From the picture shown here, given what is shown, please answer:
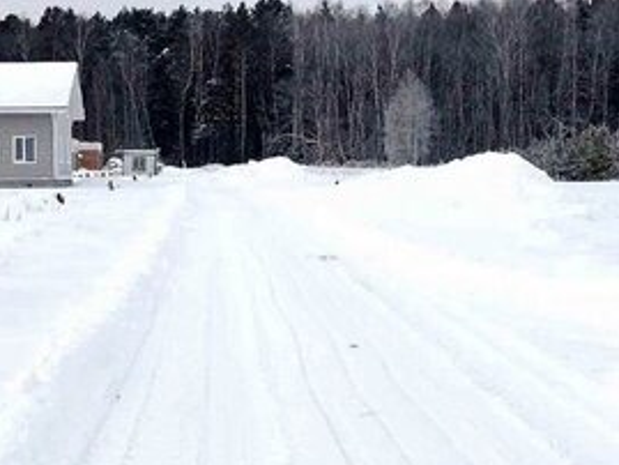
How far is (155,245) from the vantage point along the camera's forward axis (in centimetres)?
1670

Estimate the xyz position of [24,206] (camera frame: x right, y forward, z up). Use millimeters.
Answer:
(-8339, 27816, 761)

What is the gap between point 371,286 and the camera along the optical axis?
40.7 ft

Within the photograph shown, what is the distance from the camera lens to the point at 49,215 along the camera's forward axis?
77.0ft

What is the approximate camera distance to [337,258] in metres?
15.5

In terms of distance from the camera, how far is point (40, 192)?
130 feet

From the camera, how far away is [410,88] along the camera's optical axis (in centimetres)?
7857

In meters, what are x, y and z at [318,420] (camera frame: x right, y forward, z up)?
(0.05, 6.35, -1.20)

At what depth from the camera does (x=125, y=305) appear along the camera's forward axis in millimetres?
10280

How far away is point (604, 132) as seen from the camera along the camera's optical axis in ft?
143

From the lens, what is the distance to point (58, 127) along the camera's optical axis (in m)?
47.7

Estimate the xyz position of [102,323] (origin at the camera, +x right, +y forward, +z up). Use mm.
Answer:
(-1922, 8947, -849)
